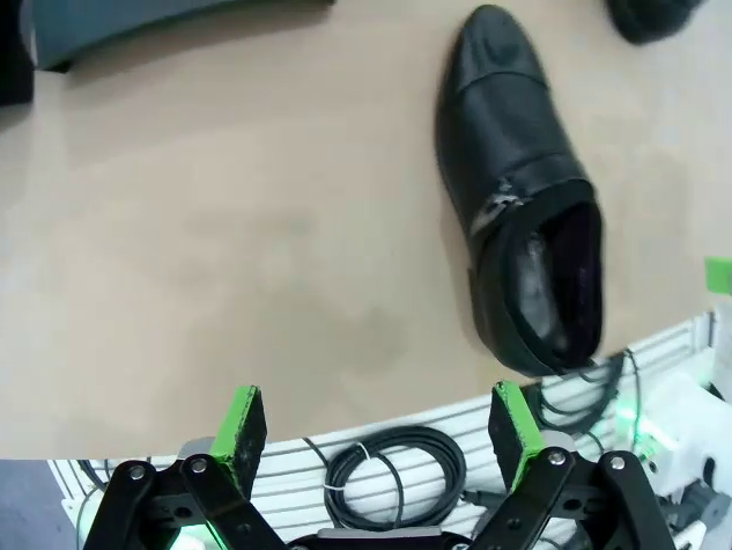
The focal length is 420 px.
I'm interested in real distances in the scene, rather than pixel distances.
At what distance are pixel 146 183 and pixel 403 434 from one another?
381mm

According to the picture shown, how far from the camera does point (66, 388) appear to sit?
0.284m

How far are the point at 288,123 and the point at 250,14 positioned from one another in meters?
0.098

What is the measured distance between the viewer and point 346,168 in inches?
11.59

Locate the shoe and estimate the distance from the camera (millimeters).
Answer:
[520, 217], 230 millimeters

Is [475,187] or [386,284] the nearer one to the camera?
[475,187]

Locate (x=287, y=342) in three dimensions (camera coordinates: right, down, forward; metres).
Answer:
(-0.058, 0.050, 0.303)

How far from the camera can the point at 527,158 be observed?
23.8 centimetres

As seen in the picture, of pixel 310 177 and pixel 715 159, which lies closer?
pixel 310 177

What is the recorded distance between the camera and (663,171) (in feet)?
1.089

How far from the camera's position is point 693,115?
332 millimetres

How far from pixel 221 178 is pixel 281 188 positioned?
0.045 meters

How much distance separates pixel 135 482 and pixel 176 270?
0.225 meters

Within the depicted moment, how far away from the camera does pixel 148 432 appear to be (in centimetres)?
29.7

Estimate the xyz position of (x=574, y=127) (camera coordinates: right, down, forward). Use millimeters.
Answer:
(179, -127, 314)

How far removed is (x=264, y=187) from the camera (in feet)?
0.946

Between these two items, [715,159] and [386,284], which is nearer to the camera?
[386,284]

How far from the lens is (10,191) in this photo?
25.7 centimetres
